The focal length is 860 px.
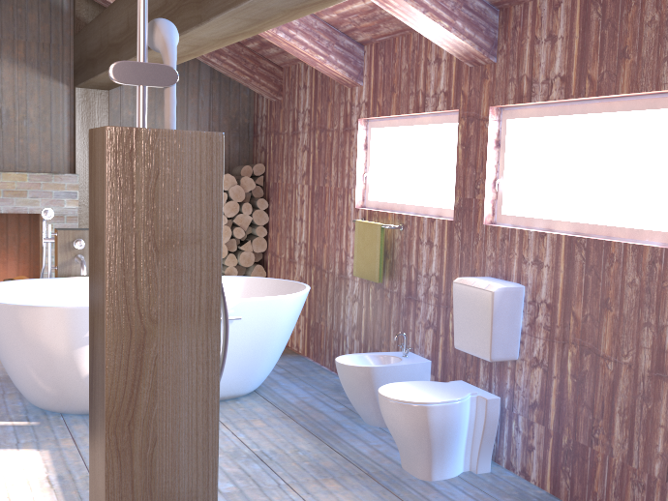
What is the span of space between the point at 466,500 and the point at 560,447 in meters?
0.48

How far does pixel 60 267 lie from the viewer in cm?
567

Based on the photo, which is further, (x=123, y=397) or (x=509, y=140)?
(x=509, y=140)

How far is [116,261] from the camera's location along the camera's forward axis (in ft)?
6.17

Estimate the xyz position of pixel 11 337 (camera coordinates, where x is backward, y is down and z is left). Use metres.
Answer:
(-4.62, 0.46, 1.70)

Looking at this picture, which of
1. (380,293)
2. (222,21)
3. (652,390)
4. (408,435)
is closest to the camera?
(652,390)

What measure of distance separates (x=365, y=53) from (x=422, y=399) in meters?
2.59

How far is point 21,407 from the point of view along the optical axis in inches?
195

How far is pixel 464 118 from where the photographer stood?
14.6ft

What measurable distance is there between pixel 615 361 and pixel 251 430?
2.06m

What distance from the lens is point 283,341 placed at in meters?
5.30

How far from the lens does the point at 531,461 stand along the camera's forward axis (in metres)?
3.91

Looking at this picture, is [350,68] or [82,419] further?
[350,68]

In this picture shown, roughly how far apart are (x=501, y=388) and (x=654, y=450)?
3.37 ft

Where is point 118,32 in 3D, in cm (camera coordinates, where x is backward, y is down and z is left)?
(-525, -130, 128)

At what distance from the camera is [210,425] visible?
1998 mm

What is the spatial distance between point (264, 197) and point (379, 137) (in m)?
1.93

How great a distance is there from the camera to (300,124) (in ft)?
21.7

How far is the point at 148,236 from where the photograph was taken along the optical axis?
6.23 ft

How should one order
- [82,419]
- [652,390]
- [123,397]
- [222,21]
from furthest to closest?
1. [82,419]
2. [222,21]
3. [652,390]
4. [123,397]

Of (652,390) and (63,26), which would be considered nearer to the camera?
(652,390)

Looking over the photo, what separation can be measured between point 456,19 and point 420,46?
2.67 ft

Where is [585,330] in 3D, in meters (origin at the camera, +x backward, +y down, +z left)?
(-3.56, 0.34, -1.06)
